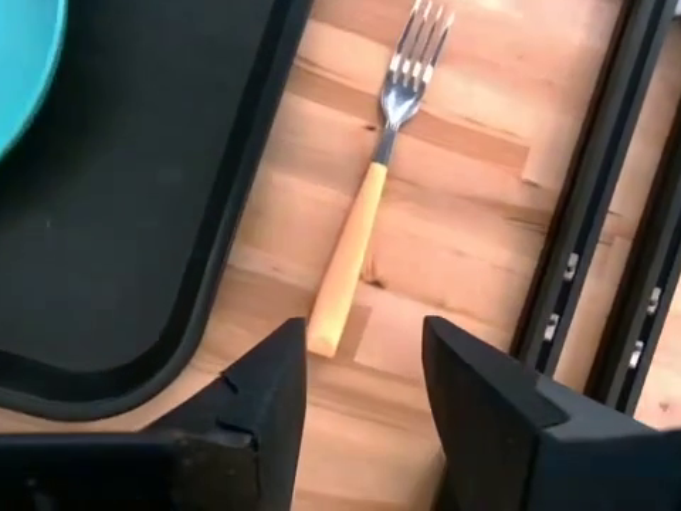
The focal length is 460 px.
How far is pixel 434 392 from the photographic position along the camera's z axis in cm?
9.7

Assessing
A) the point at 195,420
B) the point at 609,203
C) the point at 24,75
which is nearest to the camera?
the point at 195,420

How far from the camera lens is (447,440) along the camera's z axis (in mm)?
90

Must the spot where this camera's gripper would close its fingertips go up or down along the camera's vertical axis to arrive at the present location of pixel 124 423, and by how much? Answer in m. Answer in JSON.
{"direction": "down", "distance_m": 0.077}

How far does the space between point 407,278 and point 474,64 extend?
13.2 centimetres

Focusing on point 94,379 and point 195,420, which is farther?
point 94,379

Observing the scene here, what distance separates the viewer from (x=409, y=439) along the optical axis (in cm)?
27.7

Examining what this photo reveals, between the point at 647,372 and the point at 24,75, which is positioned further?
the point at 647,372

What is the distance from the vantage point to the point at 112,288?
0.251 meters

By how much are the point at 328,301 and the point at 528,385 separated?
19.4cm

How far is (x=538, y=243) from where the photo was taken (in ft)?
0.925

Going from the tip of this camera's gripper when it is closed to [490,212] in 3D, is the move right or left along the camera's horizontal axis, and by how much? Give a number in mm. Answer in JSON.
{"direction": "right", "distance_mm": 83}

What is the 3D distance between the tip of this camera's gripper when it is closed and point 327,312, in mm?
154

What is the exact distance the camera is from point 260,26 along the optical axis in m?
0.254

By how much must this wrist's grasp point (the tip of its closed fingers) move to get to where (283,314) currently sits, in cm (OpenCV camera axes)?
(-4.0, 1.5, 15.6)

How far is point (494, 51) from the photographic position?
0.274 metres

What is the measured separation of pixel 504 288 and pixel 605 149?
0.098m

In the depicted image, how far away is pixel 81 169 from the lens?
0.246 meters

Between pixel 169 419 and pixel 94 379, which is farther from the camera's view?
pixel 94 379

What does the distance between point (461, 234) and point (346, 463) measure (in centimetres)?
15.2

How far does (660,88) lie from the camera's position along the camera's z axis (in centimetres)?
28.3

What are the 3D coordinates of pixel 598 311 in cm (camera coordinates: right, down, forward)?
(15.6, 3.4, 28.3)

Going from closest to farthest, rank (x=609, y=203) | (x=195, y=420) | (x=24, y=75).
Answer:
(x=195, y=420)
(x=24, y=75)
(x=609, y=203)

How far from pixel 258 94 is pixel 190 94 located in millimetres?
40

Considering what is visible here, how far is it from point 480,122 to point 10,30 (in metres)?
0.262

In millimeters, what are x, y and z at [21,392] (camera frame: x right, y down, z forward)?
(-167, 72, 232)

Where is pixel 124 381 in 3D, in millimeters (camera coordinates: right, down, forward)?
(-118, 68, 244)
